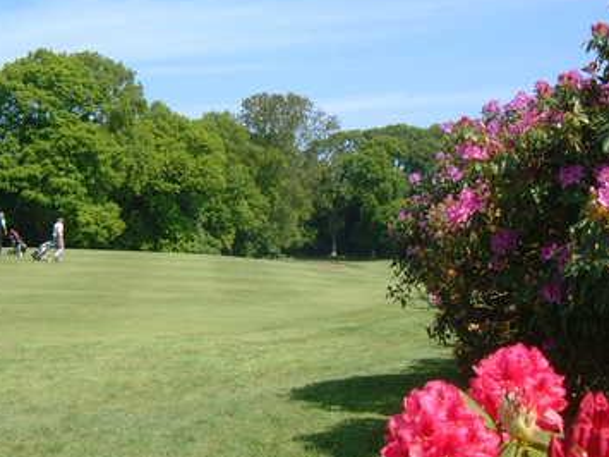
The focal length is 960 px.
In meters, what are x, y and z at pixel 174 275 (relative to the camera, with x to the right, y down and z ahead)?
(-4.18, 1.51, 30.57)

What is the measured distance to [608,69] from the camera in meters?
5.10

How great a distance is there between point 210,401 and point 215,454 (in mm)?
2680

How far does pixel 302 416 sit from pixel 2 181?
160 ft

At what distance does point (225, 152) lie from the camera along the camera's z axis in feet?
232

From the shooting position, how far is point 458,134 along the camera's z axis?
800cm

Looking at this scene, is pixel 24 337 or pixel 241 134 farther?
pixel 241 134

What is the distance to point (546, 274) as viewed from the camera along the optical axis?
15.7 ft

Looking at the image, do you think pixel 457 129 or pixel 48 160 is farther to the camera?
pixel 48 160

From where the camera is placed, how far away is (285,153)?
7996 cm

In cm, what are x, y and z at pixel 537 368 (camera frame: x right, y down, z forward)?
(43, 26, 174)

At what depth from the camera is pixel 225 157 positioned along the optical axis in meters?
68.6

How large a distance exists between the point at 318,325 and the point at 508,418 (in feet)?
61.1

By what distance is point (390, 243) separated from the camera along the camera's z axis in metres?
10.3

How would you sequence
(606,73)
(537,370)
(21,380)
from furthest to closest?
(21,380), (606,73), (537,370)

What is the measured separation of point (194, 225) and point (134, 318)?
4435 centimetres

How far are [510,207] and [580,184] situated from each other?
2.58 feet

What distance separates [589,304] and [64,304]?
725 inches

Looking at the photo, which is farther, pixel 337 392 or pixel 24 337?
pixel 24 337

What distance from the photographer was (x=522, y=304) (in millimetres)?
5294

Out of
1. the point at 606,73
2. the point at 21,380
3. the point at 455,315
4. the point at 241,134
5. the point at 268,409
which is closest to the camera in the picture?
the point at 606,73

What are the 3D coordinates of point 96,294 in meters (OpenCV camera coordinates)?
(-5.22, 1.66, 23.95)

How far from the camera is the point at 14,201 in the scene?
5696 centimetres
